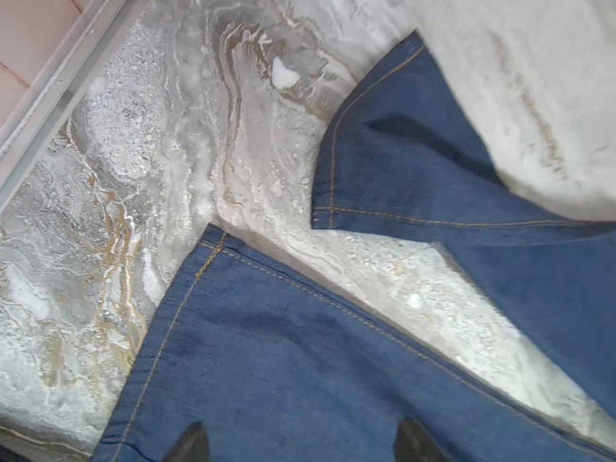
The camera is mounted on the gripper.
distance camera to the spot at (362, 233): 232 millimetres
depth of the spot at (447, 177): 220 millimetres
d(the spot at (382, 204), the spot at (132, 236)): 169 millimetres
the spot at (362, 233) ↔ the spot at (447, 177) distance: 67 millimetres
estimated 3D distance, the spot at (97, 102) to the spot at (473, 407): 333 millimetres
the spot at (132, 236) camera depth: 210 millimetres
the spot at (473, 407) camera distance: 230 millimetres
